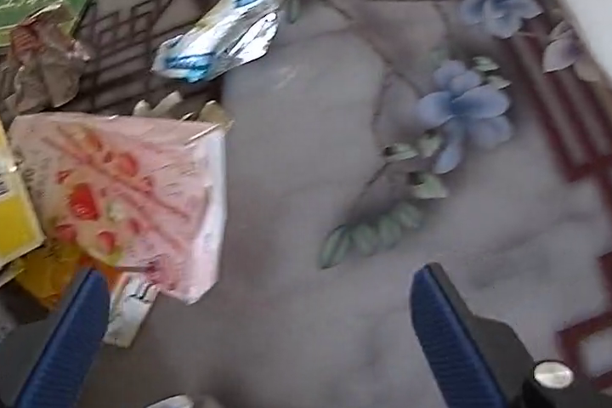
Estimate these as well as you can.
Query: relative to the crumpled foil, is the silver-blue wrapper located at (218, 38) left or right in the picture?
Result: right
Query: To land on the crumpled foil, should the pink wrapper located at (138, 191) move up or down on screen?
Result: up
Query: Estimate the width of the silver-blue wrapper located at (218, 38): is it below 2 cm?
Result: no
Query: Against the silver-blue wrapper located at (218, 38), is the pink wrapper located at (138, 191) down or up in the picture?
Result: down
Query: With the camera as the reference point, is the pink wrapper located at (138, 191) closer or farther than the crumpled foil?
Result: closer
Query: Which horizontal direction must the pink wrapper located at (138, 191) itself travel to be centred in the picture?
Result: right
